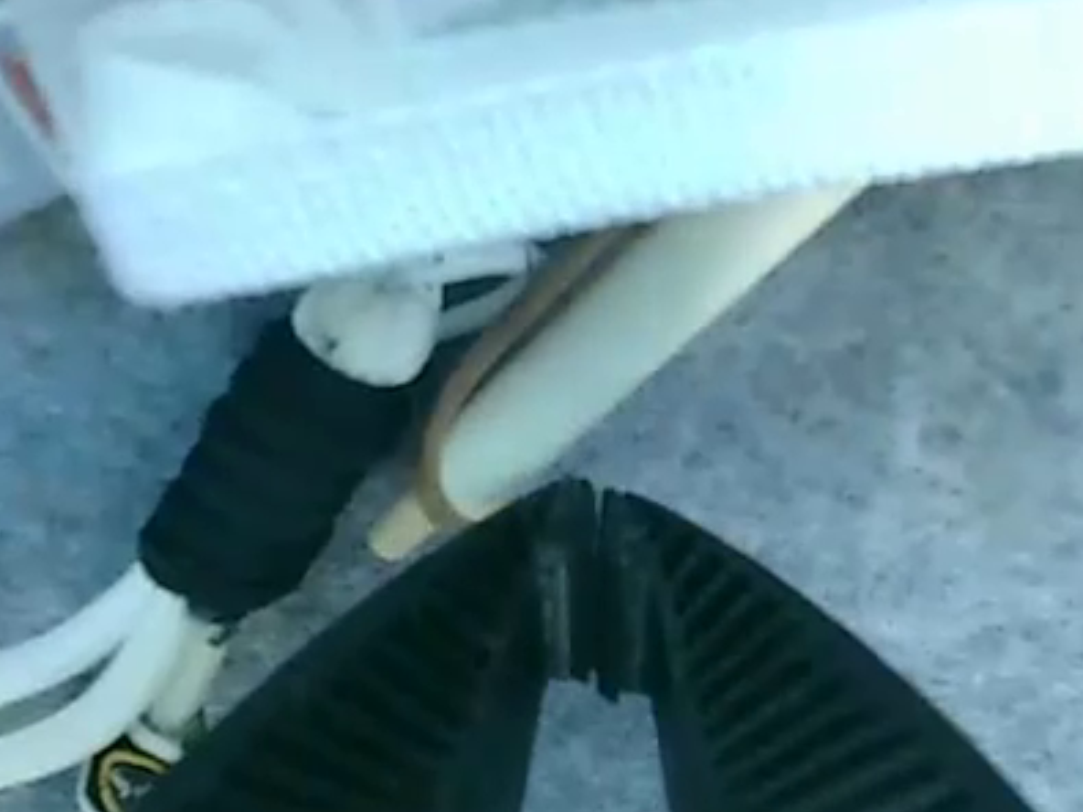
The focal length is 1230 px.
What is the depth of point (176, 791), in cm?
8.3
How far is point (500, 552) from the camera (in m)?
0.112
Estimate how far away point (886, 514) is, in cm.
14.3
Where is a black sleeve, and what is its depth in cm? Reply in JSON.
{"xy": [275, 437], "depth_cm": 12.5}
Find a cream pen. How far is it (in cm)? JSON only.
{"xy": [604, 352], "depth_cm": 12.4}
